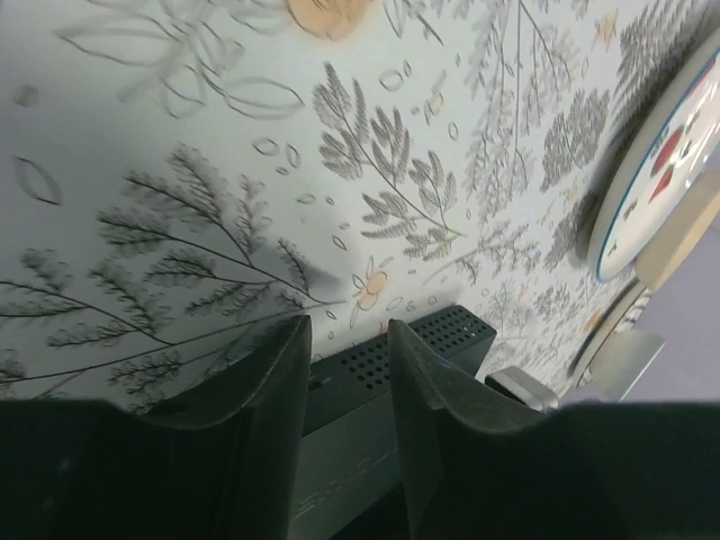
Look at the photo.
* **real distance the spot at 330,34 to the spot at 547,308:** 327 mm
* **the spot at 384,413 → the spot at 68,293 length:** 123 mm
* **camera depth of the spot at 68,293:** 92 mm
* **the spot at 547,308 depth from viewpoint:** 368 mm
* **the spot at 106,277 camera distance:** 95 mm
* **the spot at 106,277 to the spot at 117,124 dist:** 33 mm
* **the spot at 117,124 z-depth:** 81 mm
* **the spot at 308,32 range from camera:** 97 mm
